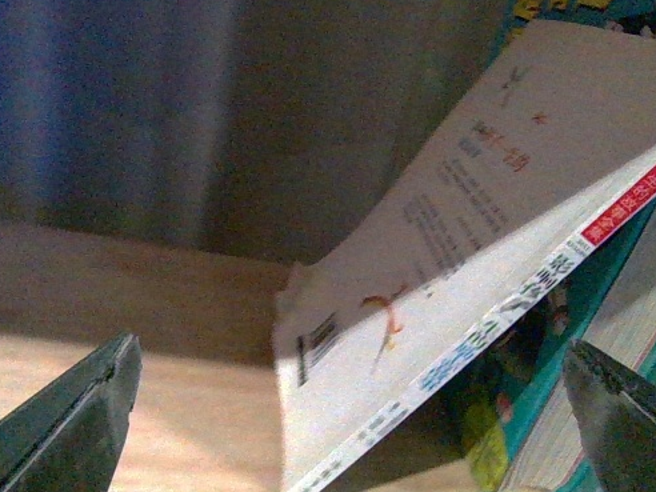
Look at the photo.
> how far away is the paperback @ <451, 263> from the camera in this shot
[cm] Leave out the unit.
20.5
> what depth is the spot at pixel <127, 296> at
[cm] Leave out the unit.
32.6
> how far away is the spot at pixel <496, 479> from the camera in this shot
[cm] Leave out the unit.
23.9
